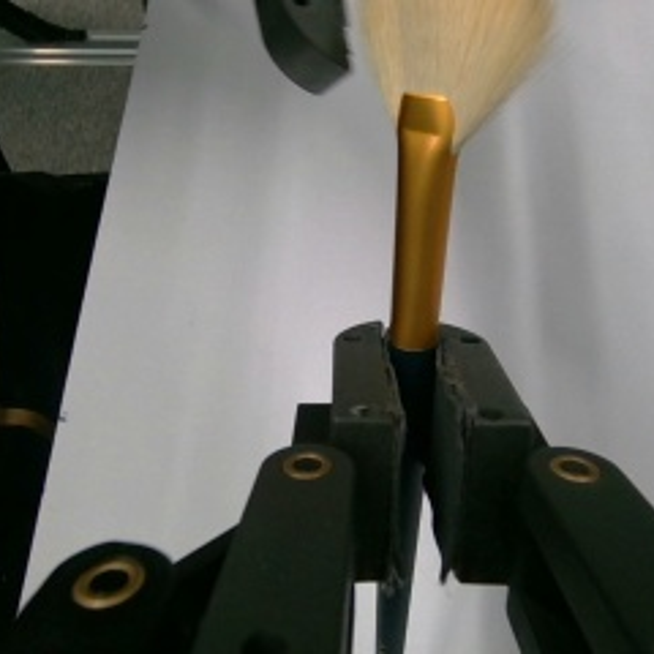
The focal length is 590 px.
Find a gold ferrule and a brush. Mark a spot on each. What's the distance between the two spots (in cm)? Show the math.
Gold ferrule: pixel (429, 159), depth ≈ 8.1 cm
Brush: pixel (456, 47), depth ≈ 7.8 cm
Gap in the image plane ≈ 1.5 cm
Depth gap = 8.1 - 7.8 = 0.3 cm
Distance = √(gap in the image plane² + depth gap²) = √(1.5² + 0.3²) = 1.5 cm
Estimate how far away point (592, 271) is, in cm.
23.4
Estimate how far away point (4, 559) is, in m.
0.301
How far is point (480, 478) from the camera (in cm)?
7.4
